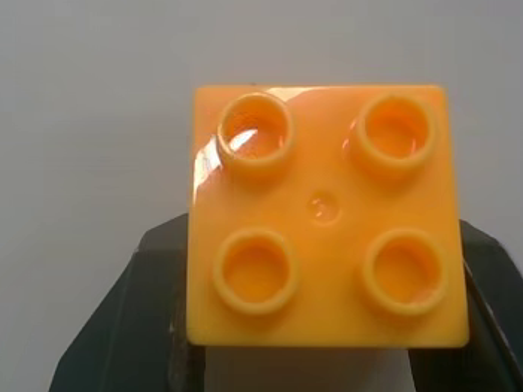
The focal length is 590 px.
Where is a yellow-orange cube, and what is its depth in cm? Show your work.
Location: (325, 243)
Edges: (189, 216), (456, 216)
Size in the image = 456 - 189 = 267 px
True size ≈ 3.3 cm
Depth = focal length * true size / size in the image = 590 * 3.3 / 267 = 7.3 cm
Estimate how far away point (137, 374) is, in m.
0.063
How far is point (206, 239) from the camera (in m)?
0.073
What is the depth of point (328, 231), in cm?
7.3
